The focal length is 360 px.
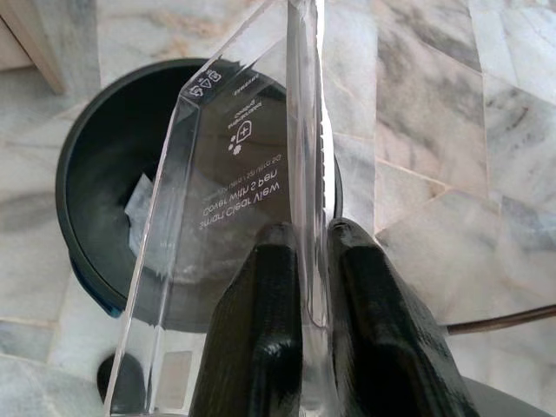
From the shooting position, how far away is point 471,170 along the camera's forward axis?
2.771 feet

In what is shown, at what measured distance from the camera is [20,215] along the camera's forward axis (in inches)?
21.30

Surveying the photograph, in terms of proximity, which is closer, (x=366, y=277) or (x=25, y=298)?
(x=366, y=277)

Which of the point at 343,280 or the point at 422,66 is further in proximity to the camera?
the point at 422,66

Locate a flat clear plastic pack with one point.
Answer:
(235, 200)

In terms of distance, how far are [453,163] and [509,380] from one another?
0.502 meters

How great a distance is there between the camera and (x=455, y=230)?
2.623ft

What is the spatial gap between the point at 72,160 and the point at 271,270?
30.1cm

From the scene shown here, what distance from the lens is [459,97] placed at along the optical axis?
871 mm

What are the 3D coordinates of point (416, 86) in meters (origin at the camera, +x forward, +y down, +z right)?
(0.836, -0.285, 0.327)

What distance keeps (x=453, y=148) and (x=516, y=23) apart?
461 mm

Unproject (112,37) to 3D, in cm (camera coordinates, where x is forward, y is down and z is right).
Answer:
(63.6, -30.5, -30.3)

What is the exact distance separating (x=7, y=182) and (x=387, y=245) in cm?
68.3

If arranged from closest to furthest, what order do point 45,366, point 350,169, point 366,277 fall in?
point 366,277 → point 45,366 → point 350,169

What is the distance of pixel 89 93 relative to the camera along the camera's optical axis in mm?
607

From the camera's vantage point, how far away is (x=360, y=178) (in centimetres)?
73.9

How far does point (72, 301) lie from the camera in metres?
0.534

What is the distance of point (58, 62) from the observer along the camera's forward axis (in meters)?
0.602
